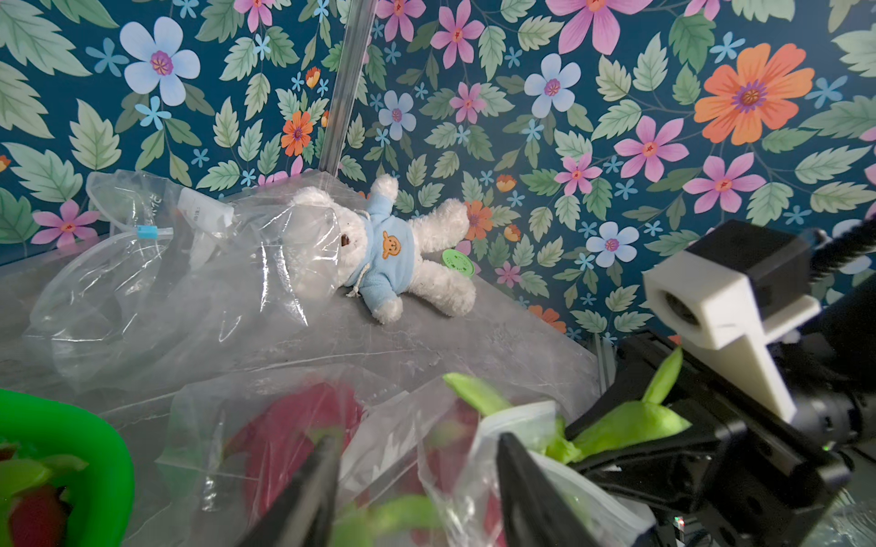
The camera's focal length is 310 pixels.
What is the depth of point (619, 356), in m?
0.20
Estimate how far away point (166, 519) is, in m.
0.24
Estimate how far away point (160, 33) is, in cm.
34.4
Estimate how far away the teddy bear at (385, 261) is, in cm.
45.2
